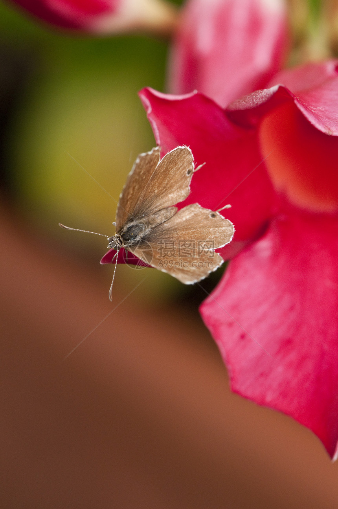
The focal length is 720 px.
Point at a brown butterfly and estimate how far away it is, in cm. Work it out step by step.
Pixel: (165, 221)
Edges: (138, 157), (199, 279)
Apparent span = sqrt((199 - 138)**2 + (279 - 157)**2) = 136 px
Physical span ~ 1.6 cm
Distance = focal length * physical span / apparent span = 720 * 1.6 / 136 = 8.5 cm
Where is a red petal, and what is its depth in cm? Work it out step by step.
Pixel: (219, 158)
Edges: (149, 88), (263, 227)
Apparent span = sqrt((263 - 149)**2 + (227 - 88)**2) = 180 px
Physical span ~ 2.4 cm
Distance = focal length * physical span / apparent span = 720 * 2.4 / 180 = 9.6 cm
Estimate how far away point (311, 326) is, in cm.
10.5
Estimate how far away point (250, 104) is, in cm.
9.0
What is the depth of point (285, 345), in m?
0.105
